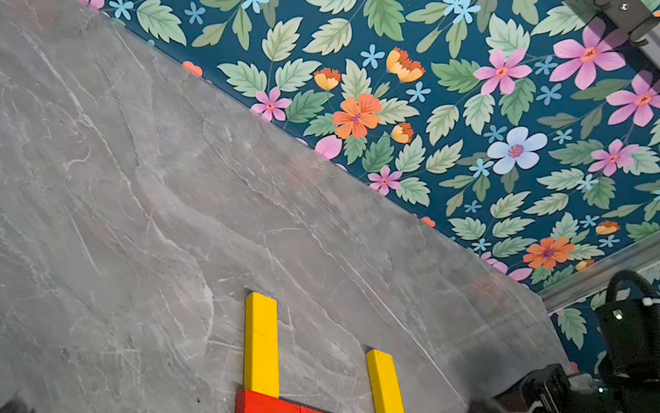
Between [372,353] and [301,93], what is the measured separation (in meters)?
0.338

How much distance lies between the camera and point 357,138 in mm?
692

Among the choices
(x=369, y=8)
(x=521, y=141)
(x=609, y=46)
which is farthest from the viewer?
(x=521, y=141)

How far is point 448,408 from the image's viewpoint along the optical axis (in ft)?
1.874

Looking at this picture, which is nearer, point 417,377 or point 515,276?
point 417,377

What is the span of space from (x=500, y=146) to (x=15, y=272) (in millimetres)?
668

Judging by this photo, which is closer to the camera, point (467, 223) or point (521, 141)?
point (521, 141)

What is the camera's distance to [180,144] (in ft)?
1.625

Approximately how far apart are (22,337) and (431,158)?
599 mm

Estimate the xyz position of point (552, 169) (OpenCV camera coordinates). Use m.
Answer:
(0.346, -0.059, 0.773)

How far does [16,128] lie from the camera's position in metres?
0.360

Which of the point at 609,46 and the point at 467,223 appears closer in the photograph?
the point at 609,46

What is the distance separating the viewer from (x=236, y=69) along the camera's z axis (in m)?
0.601

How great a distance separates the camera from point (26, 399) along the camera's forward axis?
273mm

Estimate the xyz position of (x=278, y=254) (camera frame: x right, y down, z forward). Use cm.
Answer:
(-6.3, 5.1, 50.9)

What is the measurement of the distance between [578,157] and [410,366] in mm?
435

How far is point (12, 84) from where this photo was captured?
37.9 cm

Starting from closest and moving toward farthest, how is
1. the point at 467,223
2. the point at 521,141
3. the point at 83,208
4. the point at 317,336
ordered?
the point at 83,208 → the point at 317,336 → the point at 521,141 → the point at 467,223

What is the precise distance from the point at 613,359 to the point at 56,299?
1.705 feet

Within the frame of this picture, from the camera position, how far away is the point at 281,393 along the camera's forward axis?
1.368ft

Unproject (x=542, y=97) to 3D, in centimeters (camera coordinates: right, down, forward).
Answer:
(29.8, -15.0, 68.9)

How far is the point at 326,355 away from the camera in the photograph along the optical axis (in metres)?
0.479

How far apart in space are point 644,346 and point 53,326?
525mm
